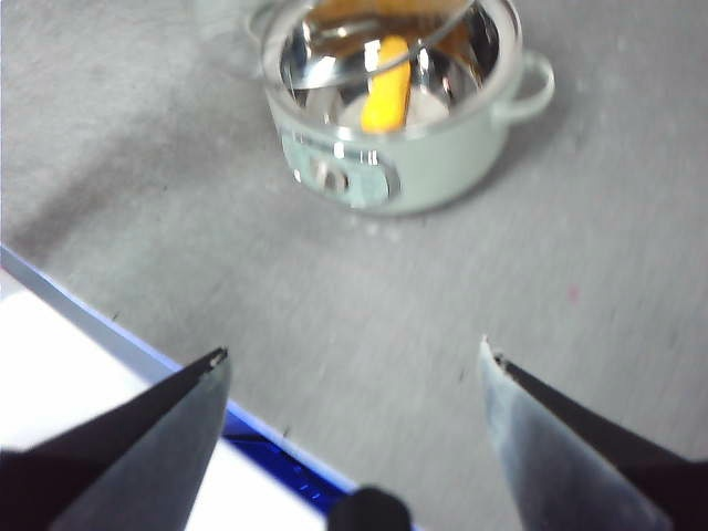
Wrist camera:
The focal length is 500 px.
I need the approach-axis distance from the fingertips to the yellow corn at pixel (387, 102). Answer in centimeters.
~41.1cm
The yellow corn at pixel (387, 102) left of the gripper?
No
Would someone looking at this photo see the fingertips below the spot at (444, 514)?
No
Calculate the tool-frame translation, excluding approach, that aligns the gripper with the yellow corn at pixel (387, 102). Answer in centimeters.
2.5cm to the right, 4.3cm up
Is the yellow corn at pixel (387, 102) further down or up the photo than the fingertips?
Up
